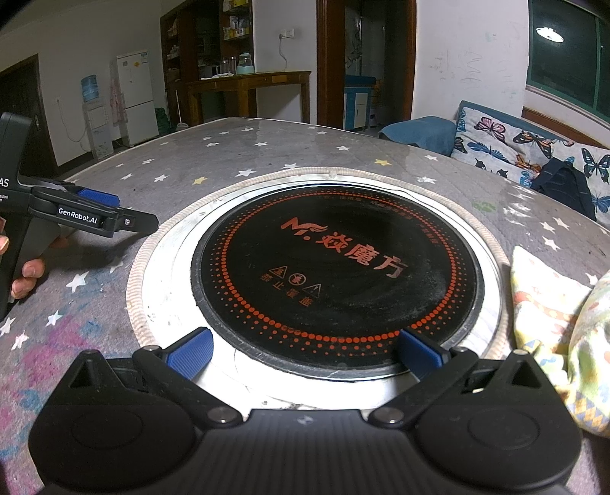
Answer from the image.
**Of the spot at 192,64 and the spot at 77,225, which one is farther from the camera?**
the spot at 192,64

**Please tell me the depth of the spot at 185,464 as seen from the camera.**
4 cm

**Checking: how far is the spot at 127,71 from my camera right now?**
293 cm

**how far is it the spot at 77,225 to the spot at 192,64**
395 cm

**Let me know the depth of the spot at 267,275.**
21 cm

